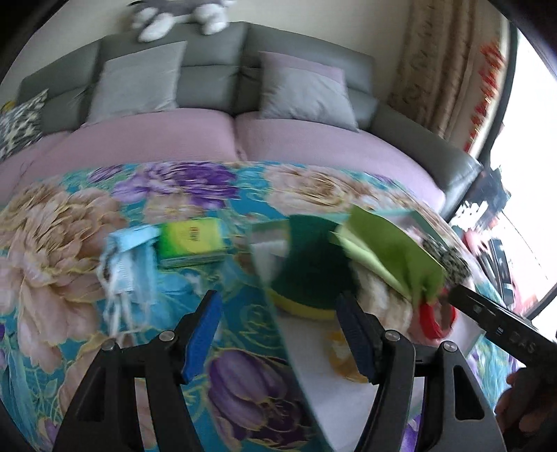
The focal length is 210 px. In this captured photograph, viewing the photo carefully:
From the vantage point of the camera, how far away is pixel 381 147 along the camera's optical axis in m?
0.669

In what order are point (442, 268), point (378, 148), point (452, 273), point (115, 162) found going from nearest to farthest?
point (442, 268)
point (452, 273)
point (115, 162)
point (378, 148)

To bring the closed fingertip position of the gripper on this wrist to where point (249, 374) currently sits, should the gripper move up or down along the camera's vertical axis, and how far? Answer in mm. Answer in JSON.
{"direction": "down", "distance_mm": 71}

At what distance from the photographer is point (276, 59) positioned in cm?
64.9

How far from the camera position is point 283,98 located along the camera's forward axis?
65.0cm

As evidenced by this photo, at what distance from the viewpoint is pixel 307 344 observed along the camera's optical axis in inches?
6.55

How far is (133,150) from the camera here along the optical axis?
365 millimetres

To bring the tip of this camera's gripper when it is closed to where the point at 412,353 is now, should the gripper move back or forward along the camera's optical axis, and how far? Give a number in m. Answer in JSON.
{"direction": "back", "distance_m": 0.072}

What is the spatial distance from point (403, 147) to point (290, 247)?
37.64 inches

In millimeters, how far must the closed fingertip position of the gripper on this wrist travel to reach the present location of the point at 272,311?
35

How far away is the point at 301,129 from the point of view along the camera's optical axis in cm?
61.3

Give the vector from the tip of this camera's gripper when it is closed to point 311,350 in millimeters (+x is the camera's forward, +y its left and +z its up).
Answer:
(32, -29, -60)

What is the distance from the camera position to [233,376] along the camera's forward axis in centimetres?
13.9

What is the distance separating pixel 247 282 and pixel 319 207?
16.7 centimetres

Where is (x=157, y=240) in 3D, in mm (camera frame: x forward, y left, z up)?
(189, 119, -1)

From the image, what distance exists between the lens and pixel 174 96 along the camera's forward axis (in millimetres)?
617

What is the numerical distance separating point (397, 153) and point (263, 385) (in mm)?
863

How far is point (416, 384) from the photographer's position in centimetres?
14.3

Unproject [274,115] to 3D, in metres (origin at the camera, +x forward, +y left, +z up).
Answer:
(0.667, 0.012, 0.440)

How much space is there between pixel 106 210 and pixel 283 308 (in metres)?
0.265

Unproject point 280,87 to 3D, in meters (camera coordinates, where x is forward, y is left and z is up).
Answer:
(0.644, -0.012, 0.561)

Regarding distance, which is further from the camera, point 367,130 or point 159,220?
point 367,130

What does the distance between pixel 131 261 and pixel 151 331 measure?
0.217 feet

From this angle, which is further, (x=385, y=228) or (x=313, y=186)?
(x=313, y=186)

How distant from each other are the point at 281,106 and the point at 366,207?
541mm

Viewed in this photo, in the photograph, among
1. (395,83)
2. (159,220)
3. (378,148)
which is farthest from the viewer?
(395,83)
